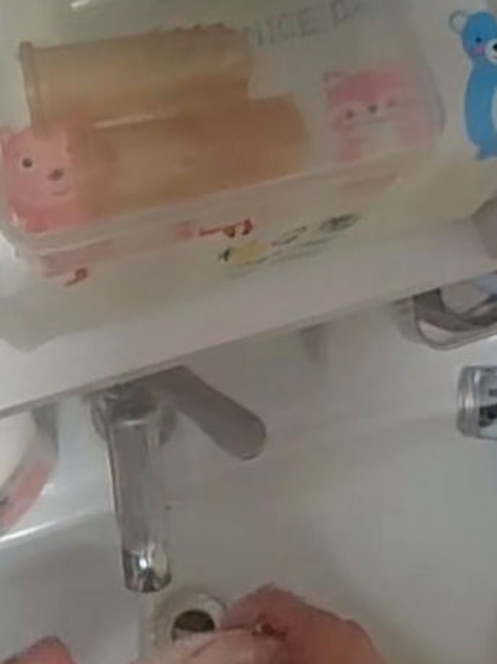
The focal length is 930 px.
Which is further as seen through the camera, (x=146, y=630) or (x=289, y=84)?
(x=146, y=630)

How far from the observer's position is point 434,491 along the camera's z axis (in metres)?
0.722

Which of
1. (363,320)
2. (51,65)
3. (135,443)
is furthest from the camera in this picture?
(363,320)

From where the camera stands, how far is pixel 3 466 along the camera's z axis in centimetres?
51.1

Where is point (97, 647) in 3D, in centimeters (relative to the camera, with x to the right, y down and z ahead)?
(-11.4, 23.3, 71.8)

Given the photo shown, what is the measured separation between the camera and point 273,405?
0.672m

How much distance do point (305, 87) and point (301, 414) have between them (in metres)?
0.474

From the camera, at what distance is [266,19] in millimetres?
221

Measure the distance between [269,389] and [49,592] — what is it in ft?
0.777

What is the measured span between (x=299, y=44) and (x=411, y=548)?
1.887 ft

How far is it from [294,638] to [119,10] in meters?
0.413

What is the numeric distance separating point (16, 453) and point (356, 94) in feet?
1.160

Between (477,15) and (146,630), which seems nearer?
(477,15)

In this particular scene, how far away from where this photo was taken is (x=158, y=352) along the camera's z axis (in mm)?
293

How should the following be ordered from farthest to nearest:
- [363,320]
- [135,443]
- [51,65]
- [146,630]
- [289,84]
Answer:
1. [146,630]
2. [363,320]
3. [135,443]
4. [289,84]
5. [51,65]

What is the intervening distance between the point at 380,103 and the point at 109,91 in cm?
6.6

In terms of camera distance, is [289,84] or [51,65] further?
[289,84]

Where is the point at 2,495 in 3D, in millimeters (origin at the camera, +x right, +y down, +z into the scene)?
(-137, 90, 519)

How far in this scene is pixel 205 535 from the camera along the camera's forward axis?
2.357 feet

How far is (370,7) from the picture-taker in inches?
8.87

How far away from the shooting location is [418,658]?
28.92 inches

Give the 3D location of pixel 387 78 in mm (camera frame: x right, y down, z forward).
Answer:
(34, -62, 223)

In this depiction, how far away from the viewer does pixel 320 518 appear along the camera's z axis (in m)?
0.719
